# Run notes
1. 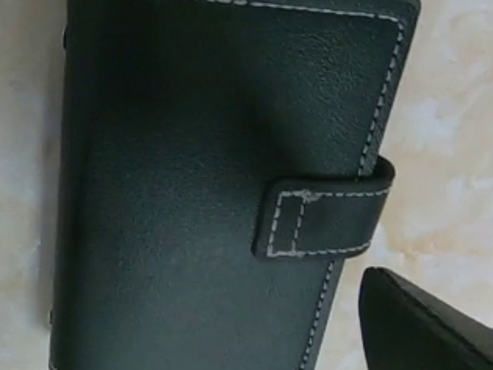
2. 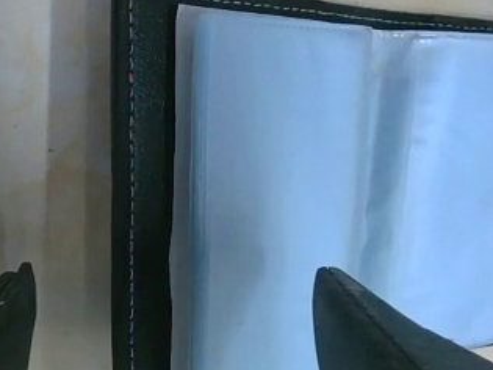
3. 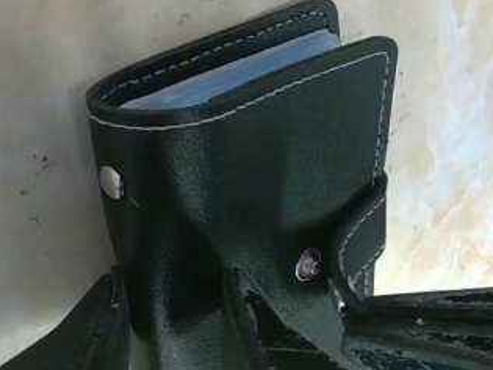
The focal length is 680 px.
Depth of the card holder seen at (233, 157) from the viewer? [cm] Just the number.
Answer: 13.5
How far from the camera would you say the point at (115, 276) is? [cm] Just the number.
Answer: 13.6
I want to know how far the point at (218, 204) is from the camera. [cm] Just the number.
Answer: 13.7
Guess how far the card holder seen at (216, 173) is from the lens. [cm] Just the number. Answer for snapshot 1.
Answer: 14.8
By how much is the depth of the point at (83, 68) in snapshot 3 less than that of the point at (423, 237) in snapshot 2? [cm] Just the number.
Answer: 7.3
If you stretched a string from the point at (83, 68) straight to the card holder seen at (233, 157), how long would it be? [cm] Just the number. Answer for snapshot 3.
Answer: 3.4
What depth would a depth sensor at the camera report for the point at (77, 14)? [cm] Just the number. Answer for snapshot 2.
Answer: 14.8
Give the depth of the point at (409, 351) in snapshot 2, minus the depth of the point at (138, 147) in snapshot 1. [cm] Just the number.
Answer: -4.1
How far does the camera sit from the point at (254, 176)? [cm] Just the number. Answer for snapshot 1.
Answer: 15.2
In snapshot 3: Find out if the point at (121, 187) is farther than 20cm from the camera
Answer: No.
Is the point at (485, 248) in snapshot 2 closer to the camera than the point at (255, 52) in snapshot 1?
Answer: No.
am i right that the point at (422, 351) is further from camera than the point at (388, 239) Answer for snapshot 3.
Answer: No.
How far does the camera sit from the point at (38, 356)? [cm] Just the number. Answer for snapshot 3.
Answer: 9.2
